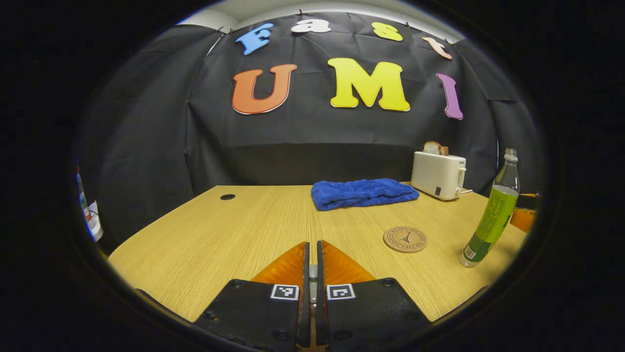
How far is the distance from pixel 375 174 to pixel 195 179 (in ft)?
2.551

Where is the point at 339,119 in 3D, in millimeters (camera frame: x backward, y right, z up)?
(-505, 96, 235)

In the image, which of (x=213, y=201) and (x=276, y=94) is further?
(x=276, y=94)

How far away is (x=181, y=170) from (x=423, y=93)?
1.132 meters

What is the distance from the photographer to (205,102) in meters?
0.494

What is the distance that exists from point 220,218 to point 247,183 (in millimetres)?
297

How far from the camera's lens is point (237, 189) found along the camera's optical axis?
53.3 cm

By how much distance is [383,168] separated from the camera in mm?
532

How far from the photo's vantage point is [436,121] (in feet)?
1.513

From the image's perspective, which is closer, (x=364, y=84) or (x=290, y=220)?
(x=290, y=220)

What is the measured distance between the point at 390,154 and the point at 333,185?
0.265 m

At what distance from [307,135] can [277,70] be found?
37.2 centimetres

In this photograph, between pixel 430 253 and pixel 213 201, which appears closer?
pixel 430 253

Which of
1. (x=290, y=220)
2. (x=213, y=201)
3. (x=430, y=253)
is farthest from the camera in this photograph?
(x=213, y=201)

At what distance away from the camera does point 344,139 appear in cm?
51.2

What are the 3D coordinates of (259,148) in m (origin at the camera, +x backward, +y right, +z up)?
(-0.539, -0.197, 0.121)

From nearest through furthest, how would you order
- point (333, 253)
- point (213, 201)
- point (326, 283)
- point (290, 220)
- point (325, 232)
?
point (326, 283) → point (333, 253) → point (325, 232) → point (290, 220) → point (213, 201)

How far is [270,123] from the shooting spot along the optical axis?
0.523 metres

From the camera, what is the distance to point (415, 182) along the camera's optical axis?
18.33 inches

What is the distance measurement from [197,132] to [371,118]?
0.742 meters

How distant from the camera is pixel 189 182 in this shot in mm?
540

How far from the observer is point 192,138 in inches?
20.78

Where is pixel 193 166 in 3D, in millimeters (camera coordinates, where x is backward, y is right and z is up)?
(-552, -546, 58)
